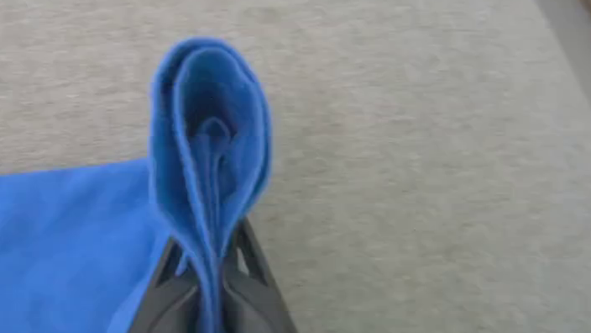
**Question:** i need the depth for the spot at pixel (28, 268)
(in inches)
**Answer:** 5.4

**Question:** I'd like the distance from the camera to the spot at pixel (133, 266). (in inches)
**Answer:** 5.6

**Question:** Need depth of the spot at pixel (588, 243) from the camera. (in inches)
**Answer:** 7.5

**Question:** Tell me if the spot at pixel (337, 268) is beyond 4 in from the camera. (yes/no)
**Answer:** yes

**Question:** What depth does the camera see the spot at pixel (111, 62) at? (in inches)
**Answer:** 6.7

